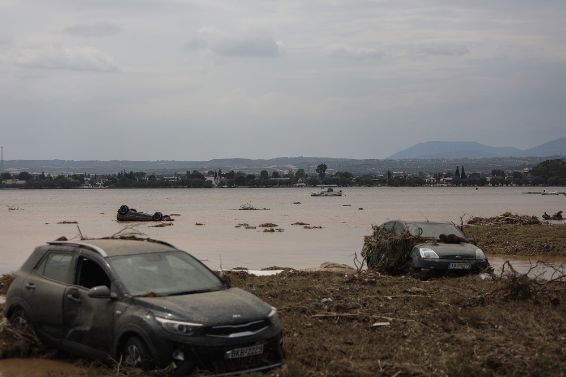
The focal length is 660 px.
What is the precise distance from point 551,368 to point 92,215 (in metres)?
71.5

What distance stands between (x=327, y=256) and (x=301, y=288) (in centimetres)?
1394

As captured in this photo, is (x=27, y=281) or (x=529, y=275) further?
(x=529, y=275)

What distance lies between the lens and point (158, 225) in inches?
2039

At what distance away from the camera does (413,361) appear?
7344 millimetres

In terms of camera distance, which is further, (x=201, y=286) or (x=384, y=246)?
(x=384, y=246)

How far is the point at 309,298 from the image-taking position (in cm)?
1087

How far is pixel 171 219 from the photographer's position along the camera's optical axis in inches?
2376

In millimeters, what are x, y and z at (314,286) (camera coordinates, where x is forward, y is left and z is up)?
(11852, -568, -1776)

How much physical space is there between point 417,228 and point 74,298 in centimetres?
940

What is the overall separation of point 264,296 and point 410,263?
4244 millimetres

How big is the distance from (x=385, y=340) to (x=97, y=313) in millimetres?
3549

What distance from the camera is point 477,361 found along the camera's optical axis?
712 cm

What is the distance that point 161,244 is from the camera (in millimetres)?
8742

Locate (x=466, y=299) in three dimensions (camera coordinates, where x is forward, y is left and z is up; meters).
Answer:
(10.27, -2.88, -1.74)

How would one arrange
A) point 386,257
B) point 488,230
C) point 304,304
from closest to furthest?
point 304,304, point 386,257, point 488,230

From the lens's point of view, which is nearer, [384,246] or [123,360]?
[123,360]

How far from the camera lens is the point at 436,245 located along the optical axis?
1420 centimetres

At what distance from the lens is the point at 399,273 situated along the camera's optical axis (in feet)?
47.7

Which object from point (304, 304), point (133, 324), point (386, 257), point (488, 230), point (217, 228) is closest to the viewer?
point (133, 324)

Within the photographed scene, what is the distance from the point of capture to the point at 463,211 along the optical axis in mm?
74625

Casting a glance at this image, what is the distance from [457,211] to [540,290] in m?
66.3

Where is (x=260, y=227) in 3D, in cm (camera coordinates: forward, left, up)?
(4672, 159, -280)
